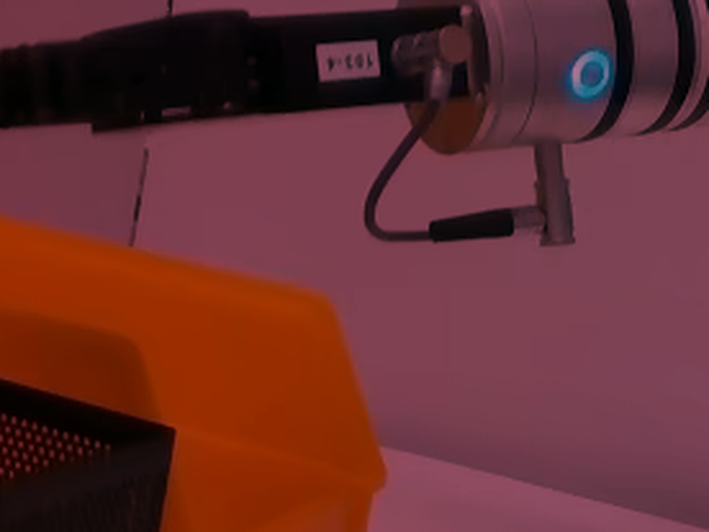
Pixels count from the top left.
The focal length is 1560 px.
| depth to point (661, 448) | 33 inches |
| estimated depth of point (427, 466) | 32 inches |
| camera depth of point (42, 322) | 18 inches |
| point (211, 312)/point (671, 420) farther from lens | point (671, 420) |
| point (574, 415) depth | 33 inches |
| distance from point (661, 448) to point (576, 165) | 6 inches |
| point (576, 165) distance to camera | 33 inches |
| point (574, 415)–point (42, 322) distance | 17 inches |
